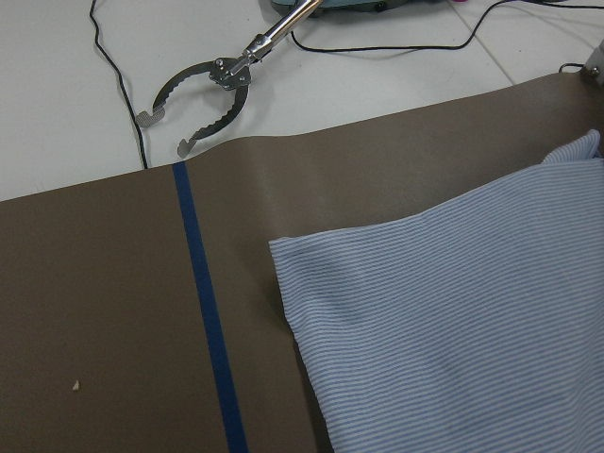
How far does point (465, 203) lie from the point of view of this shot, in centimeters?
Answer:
I'd say 31.9 centimeters.
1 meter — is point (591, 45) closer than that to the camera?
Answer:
yes
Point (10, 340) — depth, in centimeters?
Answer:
27.0 centimeters.
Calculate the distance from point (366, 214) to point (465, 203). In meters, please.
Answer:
It comes to 0.072 meters.
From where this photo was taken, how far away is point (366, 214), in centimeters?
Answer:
About 32.0 centimeters from the camera.
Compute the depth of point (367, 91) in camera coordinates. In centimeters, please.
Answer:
Depth: 53.3 centimeters.
